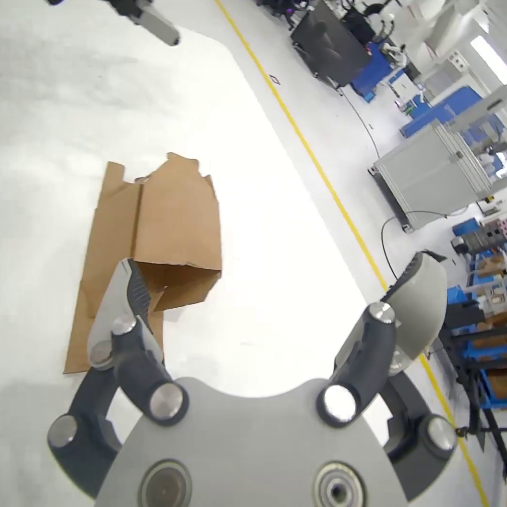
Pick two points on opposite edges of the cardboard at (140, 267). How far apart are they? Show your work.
True span ≈ 13.4 cm
Opposite edges: (85, 256), (215, 282)
Span in the image = √((215 − 85)² + (282 − 256)²) = 133 px
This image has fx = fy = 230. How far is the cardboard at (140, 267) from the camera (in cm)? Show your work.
Depth = focal length × true span / span in the image = 230 × 13.4 / 133 = 23.2 cm
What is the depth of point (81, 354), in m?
0.20
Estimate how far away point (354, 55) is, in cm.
323.0
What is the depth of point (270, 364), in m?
0.30
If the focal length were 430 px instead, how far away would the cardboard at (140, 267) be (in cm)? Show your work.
Depth = focal length × true span / span in the image = 430 × 13.4 / 133 = 43.3 cm
